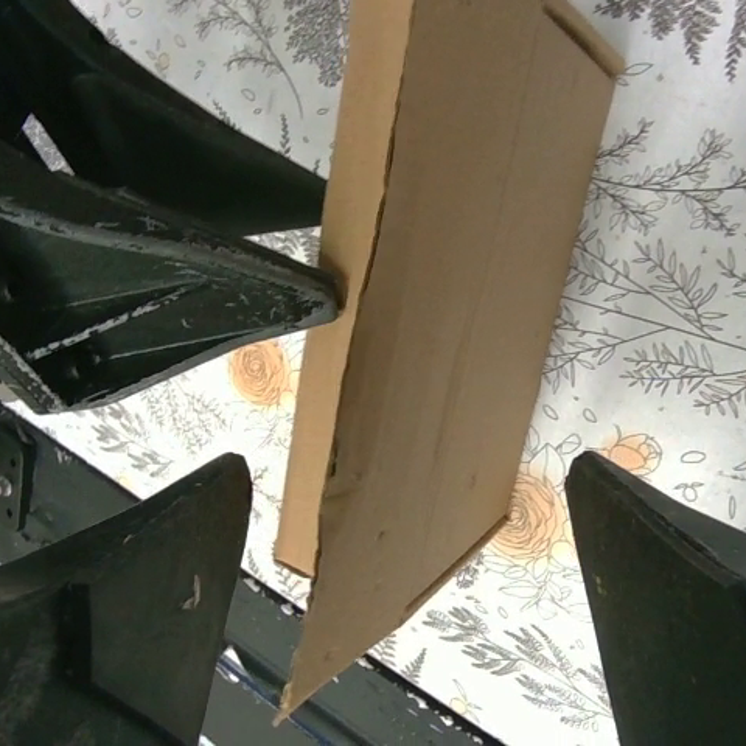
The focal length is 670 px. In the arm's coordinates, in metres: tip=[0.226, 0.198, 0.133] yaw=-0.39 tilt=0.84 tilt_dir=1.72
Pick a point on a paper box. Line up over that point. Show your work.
Paper box: at (481, 76)
Where the gripper would land: (578, 375)
Offset right in the image: about 0.007 m (measured in the arm's xy plane; from this camera angle, the point appears left of the landing spot)
Offset up in the image: about 0.084 m
Image right, in the arm's axes = (cos(yaw), sin(yaw)) = (cos(-0.39), sin(-0.39)) = (0.925, -0.380)
Image up, in the arm's axes = (-sin(yaw), cos(yaw)) = (0.380, 0.925)
Move = offset right * image right + offset up * image up = 0.007 * (0.925, -0.380) + 0.084 * (0.380, 0.925) = (0.038, 0.075) m
Target = tip + move = (0.226, 0.198) + (0.038, 0.075) = (0.264, 0.273) m
Distance to move = sqrt(0.038^2 + 0.075^2) = 0.084 m
Lined up to begin with (within 0.02 m)? 0.084 >= 0.02, so no
